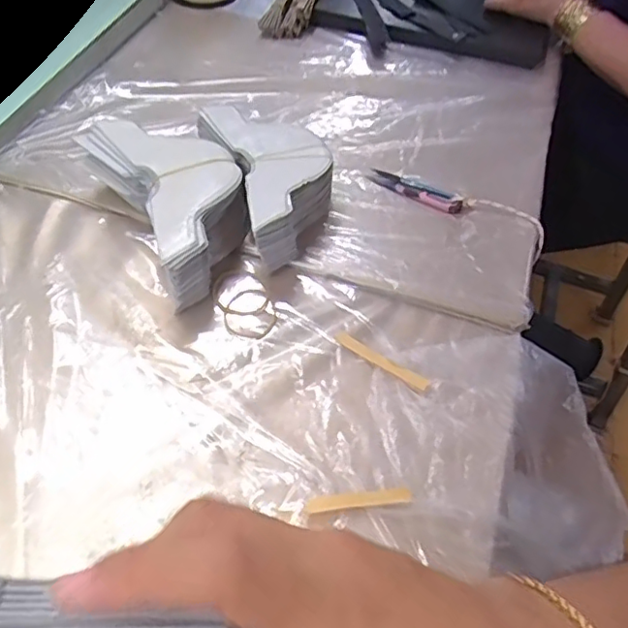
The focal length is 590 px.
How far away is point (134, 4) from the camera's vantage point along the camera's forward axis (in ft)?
2.38

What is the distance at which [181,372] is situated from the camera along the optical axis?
1.495ft

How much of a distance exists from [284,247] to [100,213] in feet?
0.59

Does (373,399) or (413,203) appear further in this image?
(413,203)

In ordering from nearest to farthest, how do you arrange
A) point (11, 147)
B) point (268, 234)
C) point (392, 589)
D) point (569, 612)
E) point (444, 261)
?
point (392, 589)
point (569, 612)
point (268, 234)
point (444, 261)
point (11, 147)

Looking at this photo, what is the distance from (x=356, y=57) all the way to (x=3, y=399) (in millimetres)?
578

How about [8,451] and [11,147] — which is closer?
[8,451]

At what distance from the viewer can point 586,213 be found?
1004mm

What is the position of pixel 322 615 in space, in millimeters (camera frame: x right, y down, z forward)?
(2, 81, 160)

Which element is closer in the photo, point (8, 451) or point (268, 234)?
point (8, 451)

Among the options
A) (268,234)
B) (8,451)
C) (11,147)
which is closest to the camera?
(8,451)

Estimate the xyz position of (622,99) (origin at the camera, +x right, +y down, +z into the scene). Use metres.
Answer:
(0.349, -0.242, 0.671)

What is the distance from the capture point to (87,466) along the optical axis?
0.41 meters

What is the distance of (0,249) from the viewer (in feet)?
1.69

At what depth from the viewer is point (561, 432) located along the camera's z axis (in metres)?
0.54

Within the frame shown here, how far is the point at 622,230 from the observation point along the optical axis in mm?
1008

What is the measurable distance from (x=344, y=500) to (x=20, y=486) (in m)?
0.22

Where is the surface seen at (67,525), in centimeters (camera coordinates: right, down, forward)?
(-16.2, 13.9, 39.0)

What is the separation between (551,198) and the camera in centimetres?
101.0

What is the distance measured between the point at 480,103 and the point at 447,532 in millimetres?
504

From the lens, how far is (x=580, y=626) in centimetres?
21.7

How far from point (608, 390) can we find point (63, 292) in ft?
3.44

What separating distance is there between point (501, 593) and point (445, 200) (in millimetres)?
427
